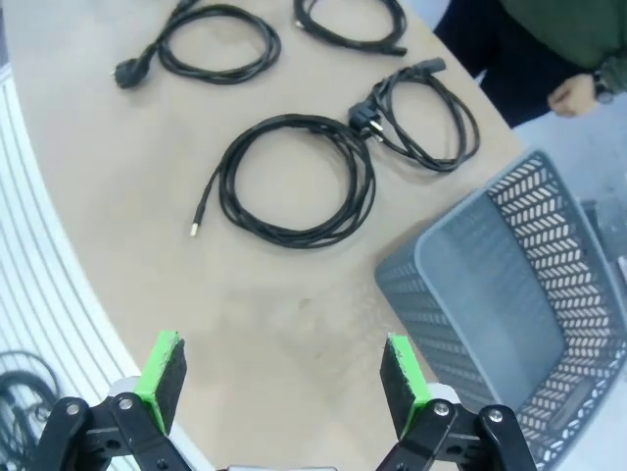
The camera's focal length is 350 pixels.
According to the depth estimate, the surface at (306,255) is 385 mm from the camera.
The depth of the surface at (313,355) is 367 mm.
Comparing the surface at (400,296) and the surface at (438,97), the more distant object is the surface at (438,97).
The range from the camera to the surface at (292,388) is 357 mm.
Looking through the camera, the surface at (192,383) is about 339 mm away.
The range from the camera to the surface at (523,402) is 394 mm.
